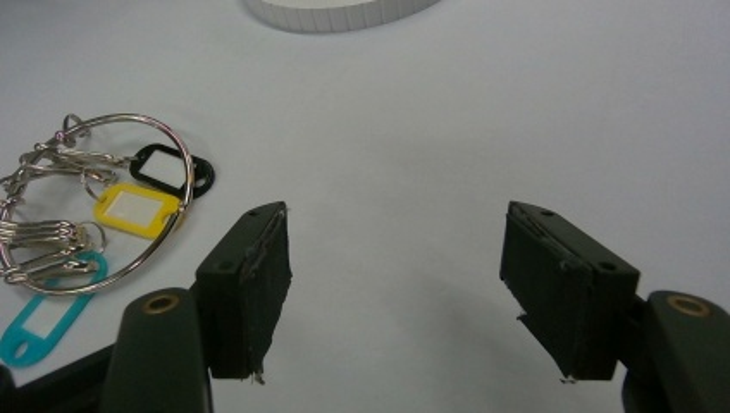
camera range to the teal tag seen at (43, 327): 6 in.
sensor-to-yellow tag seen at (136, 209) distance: 7 in.
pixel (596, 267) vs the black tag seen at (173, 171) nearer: Pixel (596, 267).
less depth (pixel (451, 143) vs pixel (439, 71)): Pixel (451, 143).
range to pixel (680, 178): 6 in.
